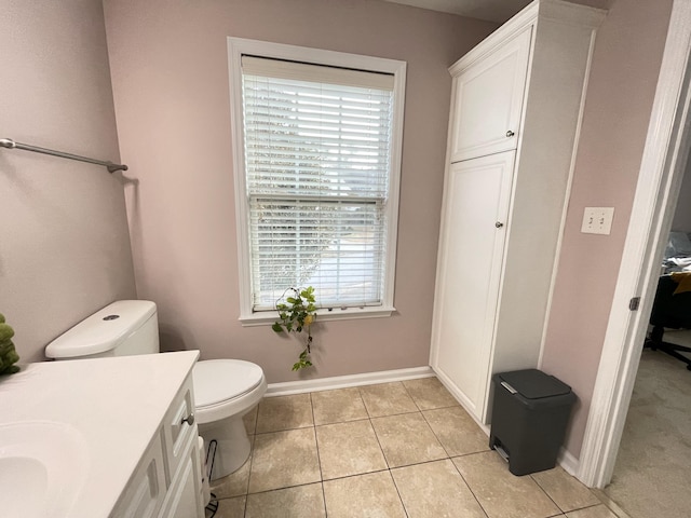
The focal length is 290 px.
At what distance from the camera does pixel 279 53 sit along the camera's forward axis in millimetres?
1575

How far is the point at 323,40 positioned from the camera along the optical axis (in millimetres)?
1623

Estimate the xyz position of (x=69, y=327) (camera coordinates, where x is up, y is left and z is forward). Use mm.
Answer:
(-275, 1108, 1173)

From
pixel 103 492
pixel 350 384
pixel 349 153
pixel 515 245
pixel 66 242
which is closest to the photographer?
pixel 103 492

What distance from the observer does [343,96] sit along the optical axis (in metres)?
1.70

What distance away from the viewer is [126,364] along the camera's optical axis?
87 cm

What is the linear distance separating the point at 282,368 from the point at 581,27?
2352 mm

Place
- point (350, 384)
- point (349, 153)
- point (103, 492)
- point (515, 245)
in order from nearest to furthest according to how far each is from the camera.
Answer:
point (103, 492) → point (515, 245) → point (349, 153) → point (350, 384)

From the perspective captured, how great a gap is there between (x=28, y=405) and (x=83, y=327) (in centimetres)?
55

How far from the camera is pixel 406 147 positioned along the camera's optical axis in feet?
5.96

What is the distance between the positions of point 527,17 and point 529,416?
1.74 metres

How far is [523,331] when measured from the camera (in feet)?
5.02

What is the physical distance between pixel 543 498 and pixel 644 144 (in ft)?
5.06

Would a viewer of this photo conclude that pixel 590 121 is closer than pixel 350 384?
Yes

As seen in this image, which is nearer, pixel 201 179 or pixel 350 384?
pixel 201 179

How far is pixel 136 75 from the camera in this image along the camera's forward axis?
1.49 metres

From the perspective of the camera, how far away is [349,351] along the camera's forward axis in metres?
2.02

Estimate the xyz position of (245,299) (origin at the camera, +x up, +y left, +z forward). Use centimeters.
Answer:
(-25, 61, 179)

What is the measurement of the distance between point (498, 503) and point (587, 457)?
1.56ft

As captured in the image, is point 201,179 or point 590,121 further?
point 201,179

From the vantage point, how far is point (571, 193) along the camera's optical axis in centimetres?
140

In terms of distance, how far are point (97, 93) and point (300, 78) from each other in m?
0.98

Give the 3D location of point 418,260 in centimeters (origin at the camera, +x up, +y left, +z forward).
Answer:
(-1, -50, 199)
